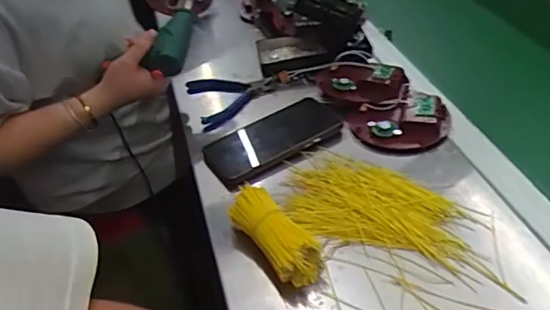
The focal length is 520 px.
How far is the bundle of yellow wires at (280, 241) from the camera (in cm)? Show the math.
Edges: (238, 189), (316, 281)
True size parallel to the image plane ≈ 11.6 cm
Apparent size = √((316 − 238)² + (281 − 189)²) = 121 px
Depth = focal length × true size ÷ apparent size = 520 × 11.6 ÷ 121 = 49.9 cm
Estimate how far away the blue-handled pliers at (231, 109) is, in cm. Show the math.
Edges: (200, 117), (275, 87)
True size parallel to the image plane ≈ 11.8 cm
Apparent size = √((275 − 200)² + (117 − 87)²) = 81 px
Depth = focal length × true size ÷ apparent size = 520 × 11.8 ÷ 81 = 75.8 cm
